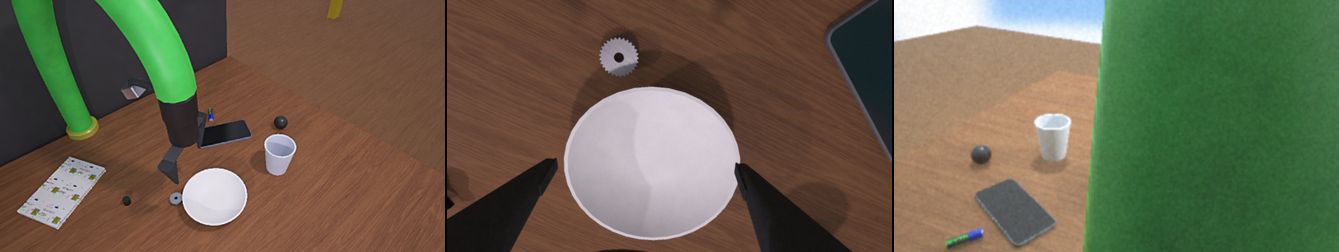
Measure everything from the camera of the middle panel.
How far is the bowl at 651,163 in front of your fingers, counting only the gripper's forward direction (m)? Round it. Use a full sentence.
The forward offset of the bowl at 651,163 from the gripper's fingertips along the approach axis is 0.12m.
